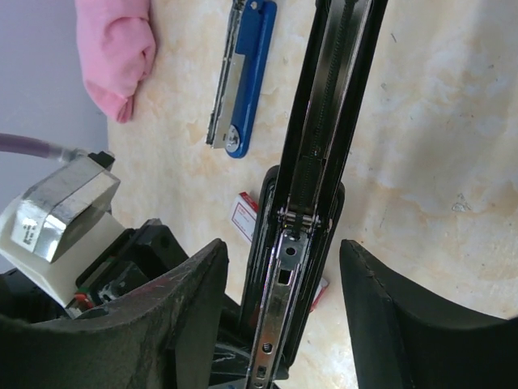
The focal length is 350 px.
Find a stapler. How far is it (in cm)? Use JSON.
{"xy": [245, 28], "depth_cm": 30.2}
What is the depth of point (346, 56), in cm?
11.5
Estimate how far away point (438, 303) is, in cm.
8.0
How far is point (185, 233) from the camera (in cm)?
49.4
